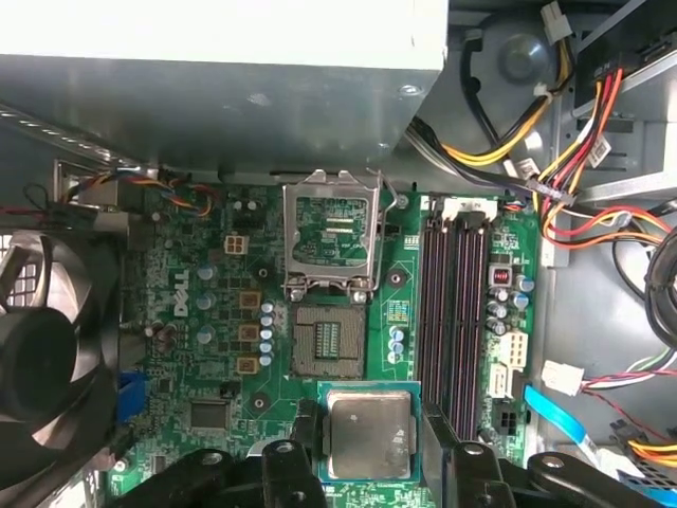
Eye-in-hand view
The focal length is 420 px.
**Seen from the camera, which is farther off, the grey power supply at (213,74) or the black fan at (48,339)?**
The black fan.

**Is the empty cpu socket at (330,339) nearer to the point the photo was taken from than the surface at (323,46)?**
No.

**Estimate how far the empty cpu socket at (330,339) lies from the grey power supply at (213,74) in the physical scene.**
16.4 centimeters.

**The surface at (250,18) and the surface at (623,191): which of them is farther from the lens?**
The surface at (623,191).

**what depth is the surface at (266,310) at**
23.2 centimeters.

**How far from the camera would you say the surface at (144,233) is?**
22.5 centimeters.

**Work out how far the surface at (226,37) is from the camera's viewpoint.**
9.4 centimeters.

